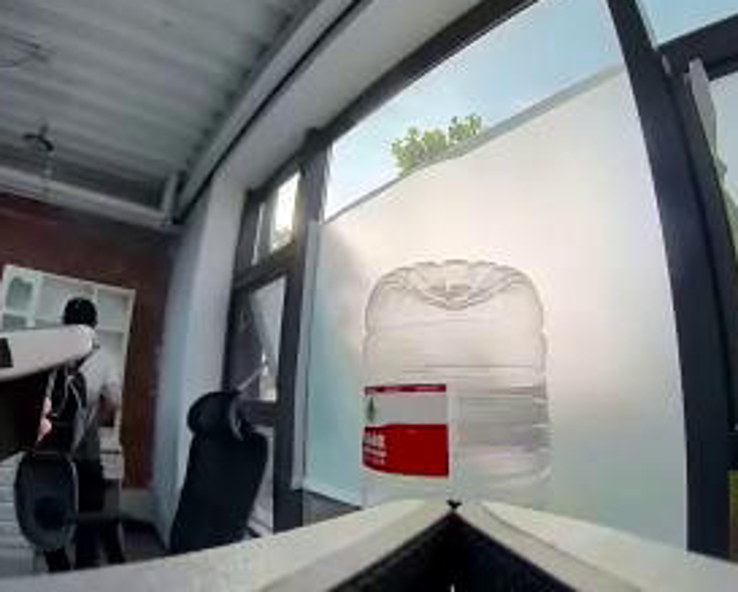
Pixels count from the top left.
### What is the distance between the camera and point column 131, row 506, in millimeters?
Roughly 3029 mm

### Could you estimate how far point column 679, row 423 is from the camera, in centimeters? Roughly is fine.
Roughly 62 cm

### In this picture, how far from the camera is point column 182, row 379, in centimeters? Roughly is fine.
Roughly 261 cm

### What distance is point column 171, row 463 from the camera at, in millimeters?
Roughly 2652 mm

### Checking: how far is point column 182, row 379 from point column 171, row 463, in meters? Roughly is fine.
Roughly 0.61 m

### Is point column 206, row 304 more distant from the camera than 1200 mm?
Yes

